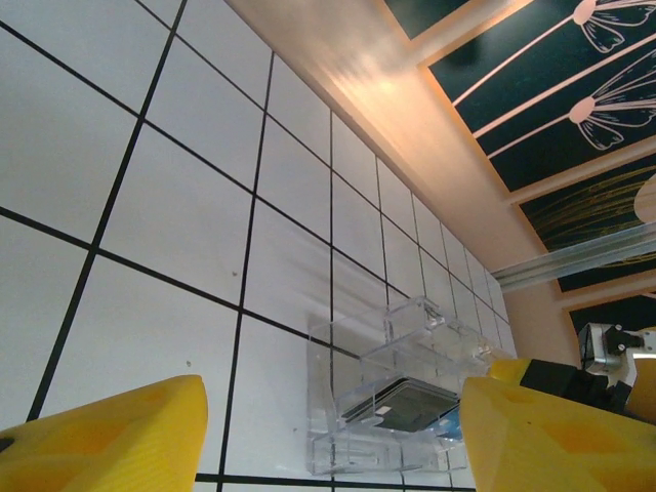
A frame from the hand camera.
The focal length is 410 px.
The estimated depth of the spot at <83, 395> from the camera is 0.182 m.
Of the spot at <305, 351> and the spot at <362, 114>, the one in front from the camera's view is the spot at <305, 351>.
The distance separating the spot at <17, 191> and the spot at <253, 436> is roughly 0.183 m.
In terms of distance to the camera, between the spot at <326, 56> and the spot at <355, 468> the larger belongs to the spot at <326, 56>.
From the viewpoint of this photo, the spot at <17, 191> is 0.189 m away.
